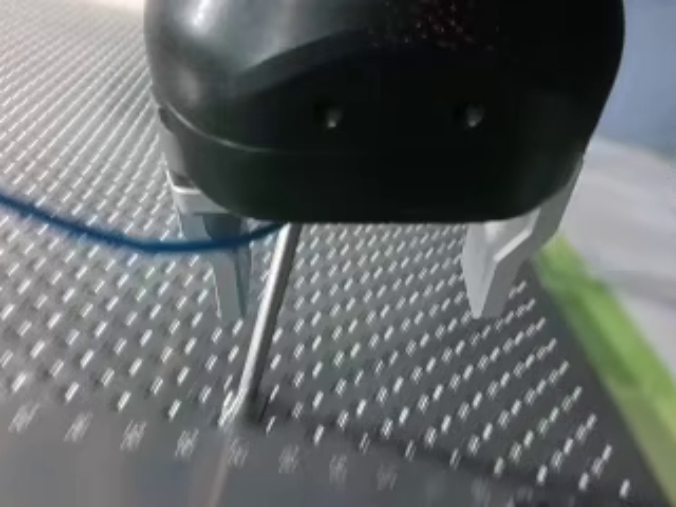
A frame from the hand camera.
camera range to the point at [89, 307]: 29.4 centimeters.
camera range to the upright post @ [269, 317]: 24.4 centimeters.
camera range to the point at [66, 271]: 31.2 centimeters.
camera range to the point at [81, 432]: 23.2 centimeters.
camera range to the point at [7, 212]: 34.3 centimeters.
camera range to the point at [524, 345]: 36.6 centimeters.
